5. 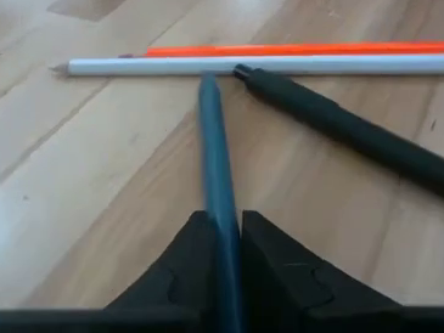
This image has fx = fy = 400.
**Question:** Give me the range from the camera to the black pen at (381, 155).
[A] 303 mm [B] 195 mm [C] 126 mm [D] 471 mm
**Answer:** [C]

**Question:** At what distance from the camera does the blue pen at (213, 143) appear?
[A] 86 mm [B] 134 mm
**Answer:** [B]

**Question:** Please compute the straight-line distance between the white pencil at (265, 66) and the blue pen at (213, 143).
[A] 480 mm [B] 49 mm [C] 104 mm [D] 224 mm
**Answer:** [B]

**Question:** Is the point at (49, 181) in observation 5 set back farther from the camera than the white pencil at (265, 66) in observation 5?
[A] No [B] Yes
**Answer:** [A]

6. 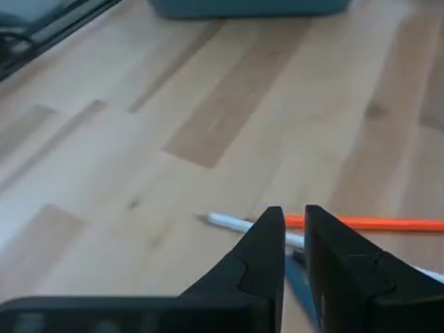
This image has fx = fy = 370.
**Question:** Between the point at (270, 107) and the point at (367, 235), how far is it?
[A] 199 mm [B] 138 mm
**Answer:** [B]

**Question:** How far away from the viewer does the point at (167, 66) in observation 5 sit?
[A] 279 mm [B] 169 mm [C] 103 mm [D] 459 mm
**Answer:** [B]

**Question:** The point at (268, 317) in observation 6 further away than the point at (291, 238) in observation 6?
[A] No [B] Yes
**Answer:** [A]

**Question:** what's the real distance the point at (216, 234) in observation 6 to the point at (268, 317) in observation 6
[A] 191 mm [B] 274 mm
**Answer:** [A]

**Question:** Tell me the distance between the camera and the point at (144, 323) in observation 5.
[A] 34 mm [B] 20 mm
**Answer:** [A]

